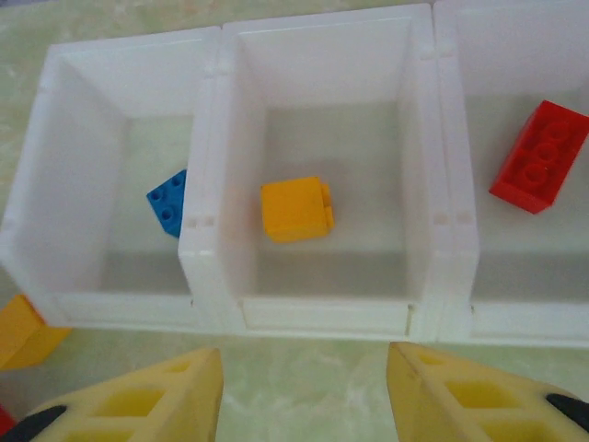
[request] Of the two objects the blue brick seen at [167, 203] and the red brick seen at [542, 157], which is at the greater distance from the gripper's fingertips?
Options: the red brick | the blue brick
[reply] the red brick
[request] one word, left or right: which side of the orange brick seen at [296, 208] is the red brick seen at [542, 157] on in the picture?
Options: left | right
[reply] right
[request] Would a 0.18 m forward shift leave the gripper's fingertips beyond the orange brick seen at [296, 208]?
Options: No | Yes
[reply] Yes
